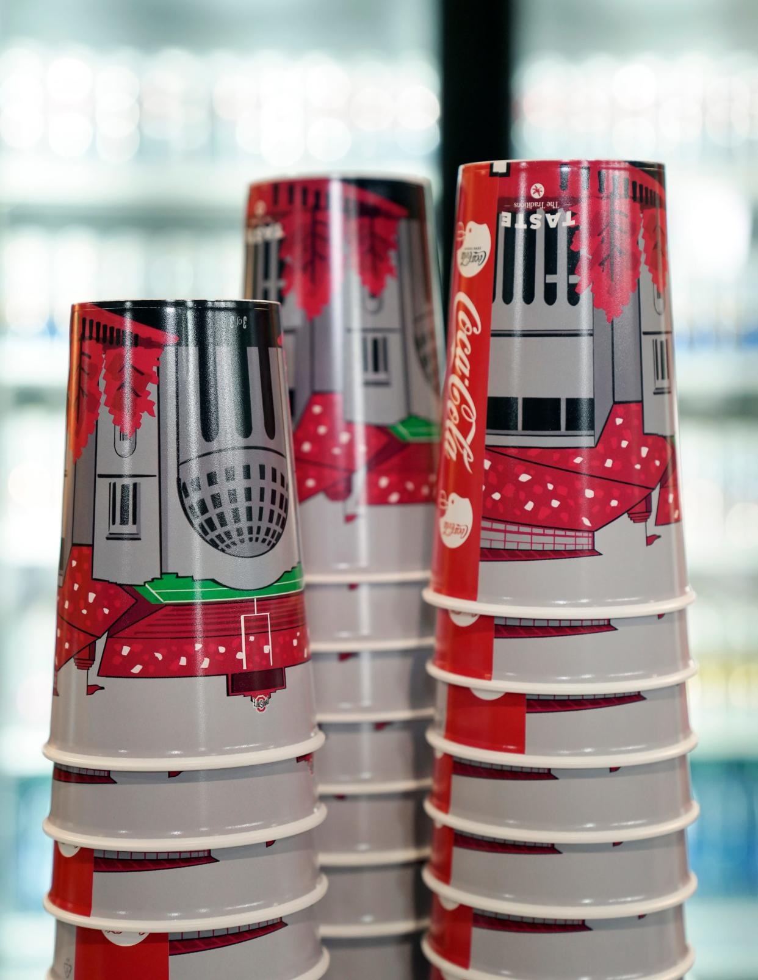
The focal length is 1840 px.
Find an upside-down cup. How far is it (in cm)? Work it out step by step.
Pixel: (179, 543)
Endpoints: (176, 304), (179, 766)
Size in pixels = √((179 − 176)² + (766 − 304)²) = 462 px
Physical size ≈ 17.6 cm
Distance = focal length × physical size / size in pixels = 1840 × 17.6 / 462 = 70.1 cm
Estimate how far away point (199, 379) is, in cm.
69.6
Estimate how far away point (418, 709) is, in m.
0.838
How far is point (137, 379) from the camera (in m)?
0.695
